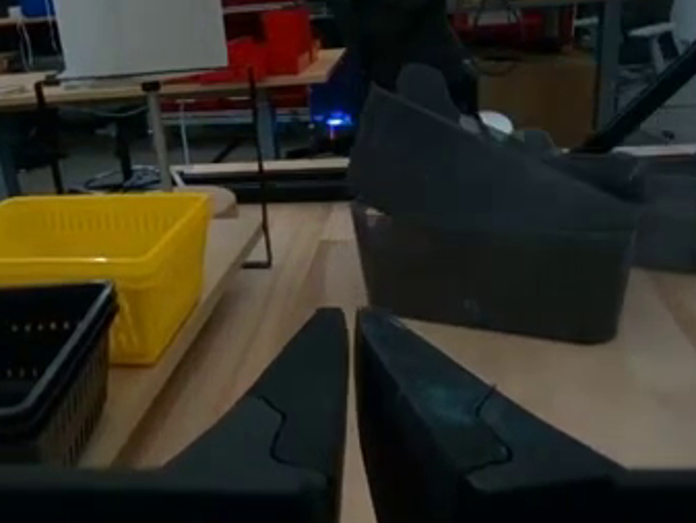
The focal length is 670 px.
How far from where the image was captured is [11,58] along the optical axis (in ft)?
10.910

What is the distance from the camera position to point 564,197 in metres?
0.431

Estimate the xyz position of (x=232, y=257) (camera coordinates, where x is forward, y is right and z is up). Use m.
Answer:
(0.520, -0.092, 0.003)

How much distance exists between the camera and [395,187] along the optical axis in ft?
1.517

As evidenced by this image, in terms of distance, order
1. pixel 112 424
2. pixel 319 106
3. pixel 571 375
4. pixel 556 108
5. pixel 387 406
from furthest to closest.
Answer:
1. pixel 319 106
2. pixel 556 108
3. pixel 571 375
4. pixel 112 424
5. pixel 387 406

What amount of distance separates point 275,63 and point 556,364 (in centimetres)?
203.1

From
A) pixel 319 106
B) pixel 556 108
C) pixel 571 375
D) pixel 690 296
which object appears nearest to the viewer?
pixel 571 375

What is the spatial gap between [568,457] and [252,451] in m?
0.029

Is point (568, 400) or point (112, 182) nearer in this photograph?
point (568, 400)

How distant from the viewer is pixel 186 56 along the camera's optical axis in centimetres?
59.0

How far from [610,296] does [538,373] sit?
0.071 m

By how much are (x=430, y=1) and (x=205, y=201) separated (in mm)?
201

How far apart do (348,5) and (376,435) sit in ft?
1.324

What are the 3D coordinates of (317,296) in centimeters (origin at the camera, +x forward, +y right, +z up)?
(54.7, -2.7, -2.8)

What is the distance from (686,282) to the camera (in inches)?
21.25

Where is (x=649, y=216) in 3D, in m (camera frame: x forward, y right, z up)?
(0.543, 0.236, 0.036)

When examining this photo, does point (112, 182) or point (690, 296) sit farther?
point (112, 182)

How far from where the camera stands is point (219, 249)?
541mm

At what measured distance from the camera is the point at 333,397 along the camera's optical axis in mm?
75

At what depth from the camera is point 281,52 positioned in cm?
227.3

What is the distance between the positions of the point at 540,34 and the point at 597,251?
2313mm

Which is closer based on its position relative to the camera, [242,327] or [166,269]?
[166,269]

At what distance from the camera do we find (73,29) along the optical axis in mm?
574
